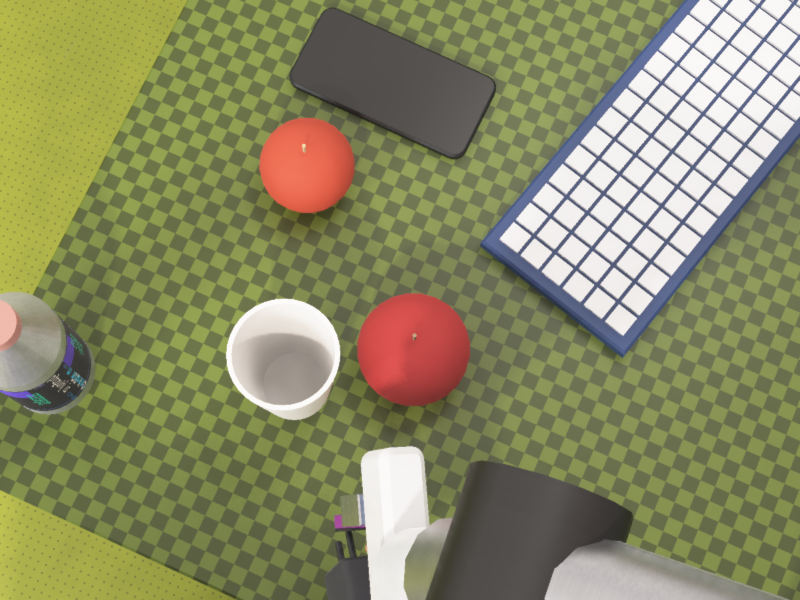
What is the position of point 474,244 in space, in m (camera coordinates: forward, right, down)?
(1.027, 0.054, -0.040)

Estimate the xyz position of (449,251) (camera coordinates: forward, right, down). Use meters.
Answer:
(1.026, 0.036, -0.035)

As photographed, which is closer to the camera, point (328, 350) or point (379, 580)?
point (379, 580)

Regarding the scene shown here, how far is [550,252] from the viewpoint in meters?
1.009

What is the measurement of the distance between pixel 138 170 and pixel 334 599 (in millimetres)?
361

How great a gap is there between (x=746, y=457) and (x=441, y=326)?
239 millimetres

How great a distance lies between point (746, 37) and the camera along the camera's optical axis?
104.9 centimetres

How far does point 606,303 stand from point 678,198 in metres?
0.095

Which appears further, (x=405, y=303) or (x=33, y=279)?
(x=33, y=279)

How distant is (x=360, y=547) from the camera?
3.201 feet

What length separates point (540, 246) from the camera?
1.010 metres

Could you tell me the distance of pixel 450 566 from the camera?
2.173 feet

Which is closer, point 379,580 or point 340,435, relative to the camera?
point 379,580

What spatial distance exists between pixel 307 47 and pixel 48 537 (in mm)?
950

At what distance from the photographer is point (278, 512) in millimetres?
981

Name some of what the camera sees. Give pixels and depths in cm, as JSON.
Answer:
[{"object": "phone", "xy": [393, 83], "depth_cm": 104.8}, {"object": "cup", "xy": [284, 357], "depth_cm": 100.3}]

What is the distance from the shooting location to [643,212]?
3.334 ft

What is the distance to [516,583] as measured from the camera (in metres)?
0.641
